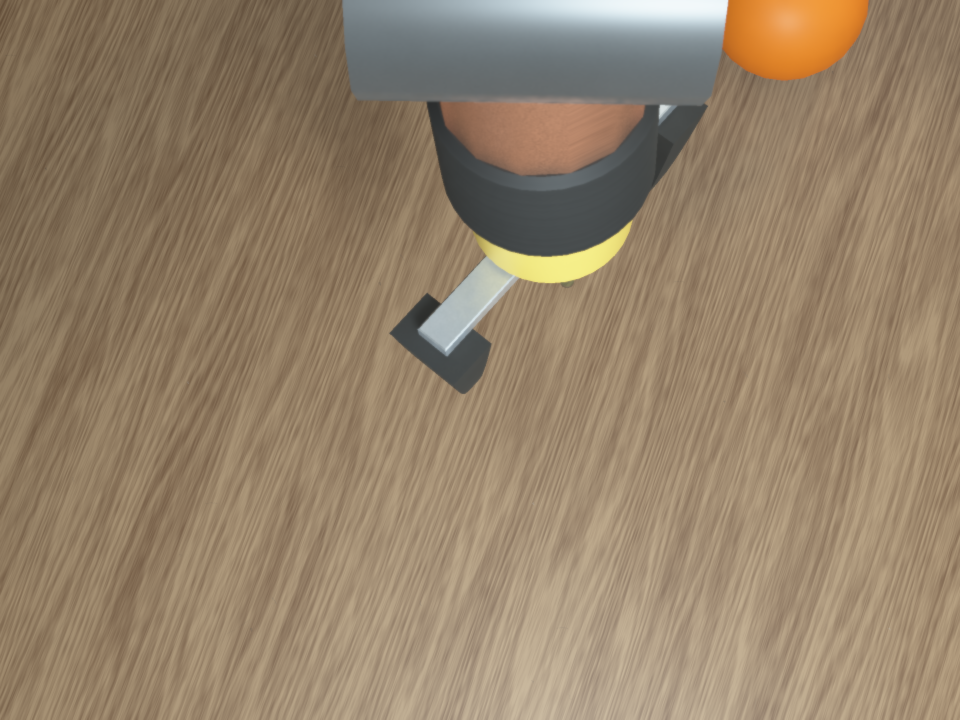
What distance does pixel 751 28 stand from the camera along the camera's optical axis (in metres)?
0.718

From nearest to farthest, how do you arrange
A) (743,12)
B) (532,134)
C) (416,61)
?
(416,61), (532,134), (743,12)

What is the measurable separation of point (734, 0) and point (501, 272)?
0.253 meters

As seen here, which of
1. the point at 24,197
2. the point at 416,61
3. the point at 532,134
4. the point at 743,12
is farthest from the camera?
the point at 24,197

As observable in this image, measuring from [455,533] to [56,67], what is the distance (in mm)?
306

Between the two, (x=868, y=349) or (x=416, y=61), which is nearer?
(x=416, y=61)

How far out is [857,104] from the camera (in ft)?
2.525

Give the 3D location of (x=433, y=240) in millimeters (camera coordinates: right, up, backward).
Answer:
(-23, 58, -759)

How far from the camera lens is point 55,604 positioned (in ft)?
2.390

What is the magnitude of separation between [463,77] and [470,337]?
0.165 m

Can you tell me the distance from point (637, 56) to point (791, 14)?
0.361 metres

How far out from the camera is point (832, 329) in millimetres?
749

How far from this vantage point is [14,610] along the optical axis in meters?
0.728

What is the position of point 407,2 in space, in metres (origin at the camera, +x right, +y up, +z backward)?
(-0.017, 0.084, -0.365)

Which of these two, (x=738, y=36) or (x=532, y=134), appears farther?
(x=738, y=36)

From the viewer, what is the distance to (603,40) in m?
0.370

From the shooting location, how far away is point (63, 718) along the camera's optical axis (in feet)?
2.360

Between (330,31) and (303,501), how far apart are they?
0.235 meters

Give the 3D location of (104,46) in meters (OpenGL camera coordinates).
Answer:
(-0.188, 0.157, -0.778)

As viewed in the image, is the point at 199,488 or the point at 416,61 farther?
the point at 199,488

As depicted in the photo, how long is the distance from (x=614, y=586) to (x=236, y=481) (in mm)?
185

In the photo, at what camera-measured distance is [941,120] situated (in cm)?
76.8

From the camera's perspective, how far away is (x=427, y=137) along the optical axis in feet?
2.520
